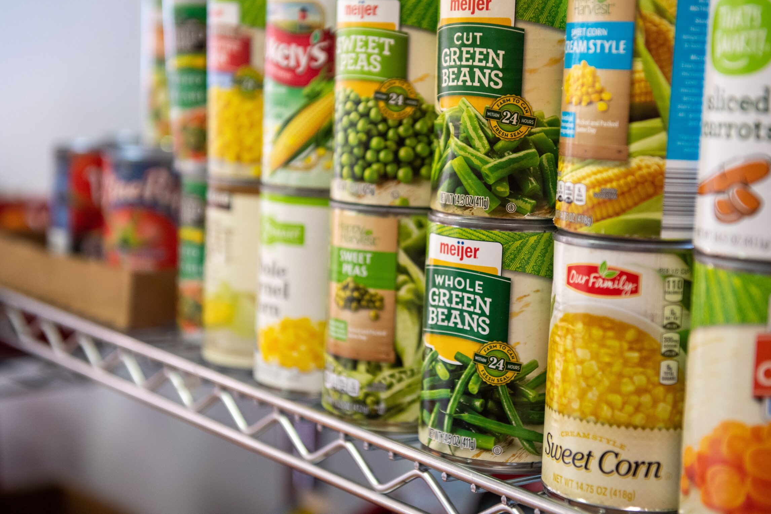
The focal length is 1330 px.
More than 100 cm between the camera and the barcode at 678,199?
No
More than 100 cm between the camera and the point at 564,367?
No
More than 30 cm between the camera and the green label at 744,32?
Yes
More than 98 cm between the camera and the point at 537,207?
No
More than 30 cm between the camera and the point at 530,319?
Yes
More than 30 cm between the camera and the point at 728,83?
Yes
